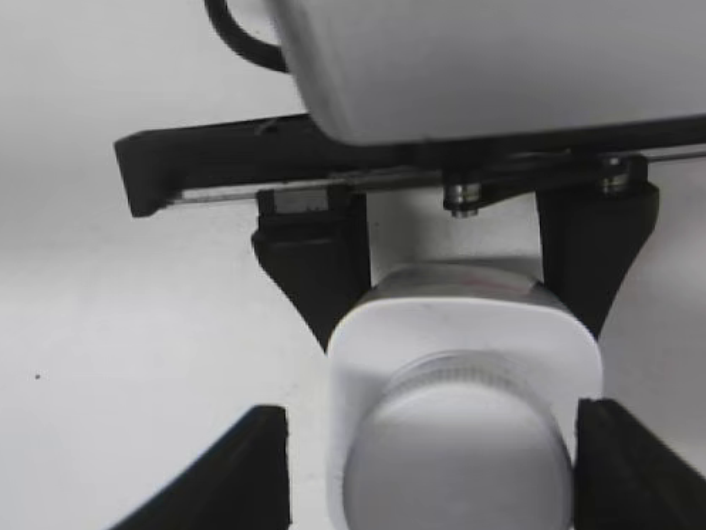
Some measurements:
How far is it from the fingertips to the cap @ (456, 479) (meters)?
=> 0.012 m.
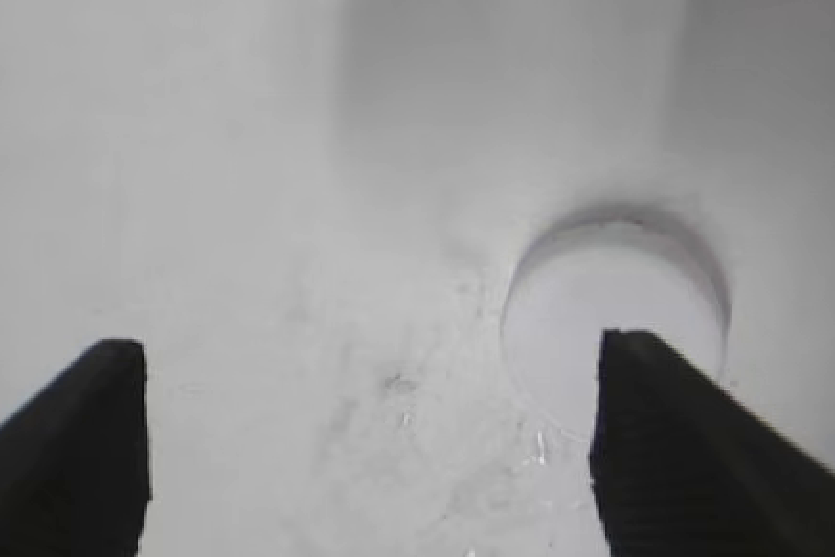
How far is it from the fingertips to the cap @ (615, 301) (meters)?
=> 0.071 m.
